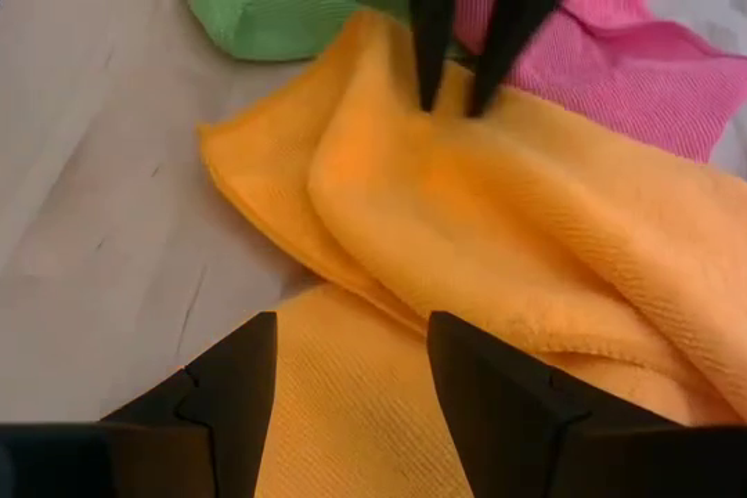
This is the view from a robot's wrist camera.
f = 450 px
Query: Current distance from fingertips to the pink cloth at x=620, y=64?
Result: Around 10 in to the pink cloth at x=620, y=64.
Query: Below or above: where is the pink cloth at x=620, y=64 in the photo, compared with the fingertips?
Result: In the photo, the pink cloth at x=620, y=64 is above the fingertips.
